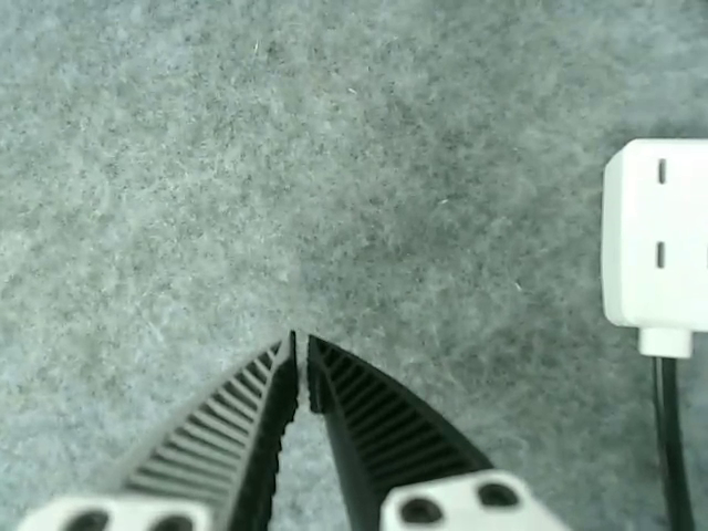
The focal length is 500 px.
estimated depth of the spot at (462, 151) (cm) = 15.7
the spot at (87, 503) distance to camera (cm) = 7.1
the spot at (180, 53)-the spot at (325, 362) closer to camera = spot at (325, 362)
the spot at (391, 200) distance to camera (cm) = 15.9
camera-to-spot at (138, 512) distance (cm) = 7.0
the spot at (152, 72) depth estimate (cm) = 17.7
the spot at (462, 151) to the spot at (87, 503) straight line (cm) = 13.2
